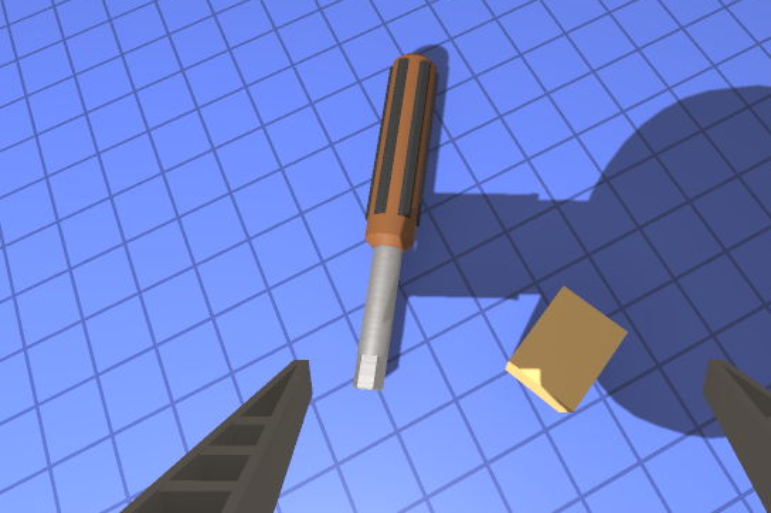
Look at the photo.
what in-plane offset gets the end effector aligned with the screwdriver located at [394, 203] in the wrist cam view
Go 3.2 centimeters left and 1.4 centimeters up.
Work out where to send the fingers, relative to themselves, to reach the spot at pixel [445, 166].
You'd move 1.6 centimeters left, 1.9 centimeters up and 9.7 centimeters forward.
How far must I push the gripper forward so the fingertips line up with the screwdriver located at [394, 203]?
7.1 centimeters.
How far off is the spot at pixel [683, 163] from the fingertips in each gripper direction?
It needs 7.1 centimeters right, 2.2 centimeters up and 9.3 centimeters forward.
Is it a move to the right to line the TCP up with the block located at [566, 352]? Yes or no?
yes
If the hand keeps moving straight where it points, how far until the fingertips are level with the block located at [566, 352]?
About 2.4 centimeters along the axis.
